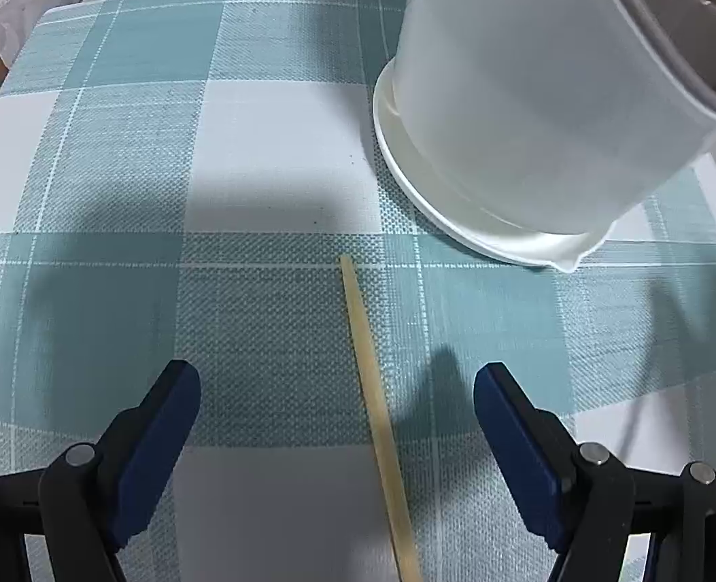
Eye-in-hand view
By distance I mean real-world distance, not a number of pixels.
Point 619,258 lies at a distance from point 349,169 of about 13 cm.
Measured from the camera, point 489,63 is 8 cm away.
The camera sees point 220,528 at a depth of 11 cm.
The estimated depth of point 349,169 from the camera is 15 cm.
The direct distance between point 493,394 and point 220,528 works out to 9 cm.
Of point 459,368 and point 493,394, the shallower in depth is point 493,394.
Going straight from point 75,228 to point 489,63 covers 14 cm.
